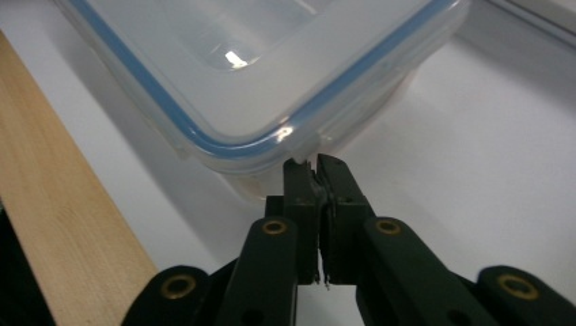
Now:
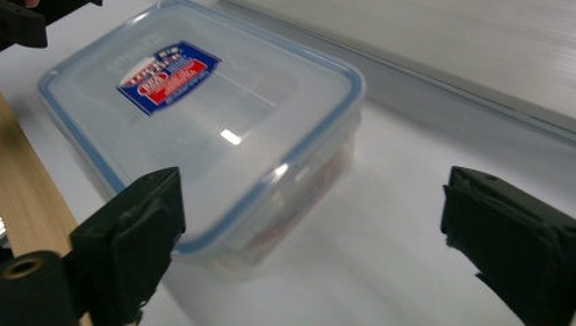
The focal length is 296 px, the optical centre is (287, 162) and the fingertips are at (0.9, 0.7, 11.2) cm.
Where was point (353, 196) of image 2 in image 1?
[404, 127]
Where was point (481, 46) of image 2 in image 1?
out of view
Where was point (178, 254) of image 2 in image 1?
[216, 159]
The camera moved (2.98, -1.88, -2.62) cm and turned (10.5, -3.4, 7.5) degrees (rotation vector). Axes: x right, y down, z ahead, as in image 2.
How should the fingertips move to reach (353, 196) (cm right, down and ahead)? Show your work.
Same point in image 1: (404, 127)
Lens distortion: small
Corrected for the turn = (404, 127) rotated by (-10.5, 3.4, -7.5) degrees = (421, 165)
Parallax in x = 421 - 353 = 68 px
Pixels from centre = 421 - 287 = 134 px
Depth = (focal length * move right - pixels from centre * move ahead) / parallax = (296 * 2.98 - 134 * (-2.62)) / 68 = (882.08 - (-351.08)) / 68 = 1233.16 / 68 = 18.1 cm
Right of the camera = (x - centre x) * depth / focal length = (353 - 287) * 18.1 / 296 = 4.0 cm
Down from the camera = (y - centre y) * depth / focal length = (196 - 162) * 18.1 / 296 = 2.1 cm
Offset = (right, down, depth) - fingertips = (4.0, 2.1, 18.1) - (0.9, 0.7, 11.2) = (3.1, 1.4, 6.9) cm
Between the fingers? no
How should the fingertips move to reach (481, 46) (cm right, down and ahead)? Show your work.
Same point in image 1: out of view, so can't triangulate
Depth by eye ~ 21.3 cm
Right of the camera = (x - centre x) * depth / focal length = (481 - 287) * 21.3 / 296 = 14.0 cm
Down from the camera = (y - centre y) * depth / focal length = (46 - 162) * 21.3 / 296 = -8.3 cm
Offset = (right, down, depth) - fingertips = (14.0, -8.3, 21.3) - (0.9, 0.7, 11.2) = (13.1, -9.0, 10.1) cm
Between the fingers? no
